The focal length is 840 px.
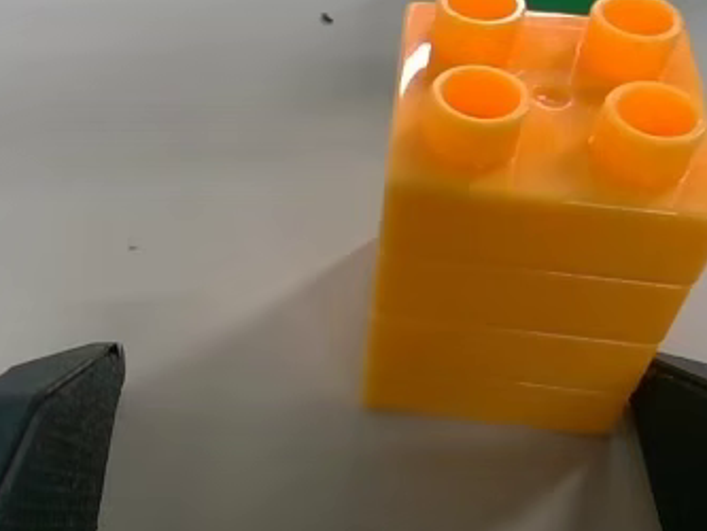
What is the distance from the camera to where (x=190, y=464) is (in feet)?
0.327

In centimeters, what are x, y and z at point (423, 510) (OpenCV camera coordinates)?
(0.8, 2.9, 9.8)

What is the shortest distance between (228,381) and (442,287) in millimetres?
37

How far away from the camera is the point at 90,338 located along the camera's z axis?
0.112 metres

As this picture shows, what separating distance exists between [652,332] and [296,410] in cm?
4.4

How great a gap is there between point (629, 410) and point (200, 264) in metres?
0.062

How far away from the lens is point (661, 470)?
0.309ft

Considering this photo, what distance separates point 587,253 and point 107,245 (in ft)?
0.240

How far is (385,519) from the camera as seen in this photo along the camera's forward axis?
9.7cm

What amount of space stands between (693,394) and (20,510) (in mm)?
67

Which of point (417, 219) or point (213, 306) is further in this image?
point (213, 306)

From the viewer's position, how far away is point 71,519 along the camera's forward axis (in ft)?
0.263

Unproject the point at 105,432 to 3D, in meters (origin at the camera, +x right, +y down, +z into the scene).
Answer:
(-0.029, 0.019, 0.095)

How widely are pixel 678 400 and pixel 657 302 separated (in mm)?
15

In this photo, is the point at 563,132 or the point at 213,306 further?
the point at 213,306

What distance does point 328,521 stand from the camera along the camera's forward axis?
0.096 metres

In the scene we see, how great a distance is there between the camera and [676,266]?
0.080 metres

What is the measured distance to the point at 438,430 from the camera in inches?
4.10

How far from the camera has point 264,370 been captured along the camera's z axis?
0.360ft

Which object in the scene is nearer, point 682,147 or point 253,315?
point 682,147

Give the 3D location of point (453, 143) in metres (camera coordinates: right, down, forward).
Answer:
(0.009, -0.011, 0.077)
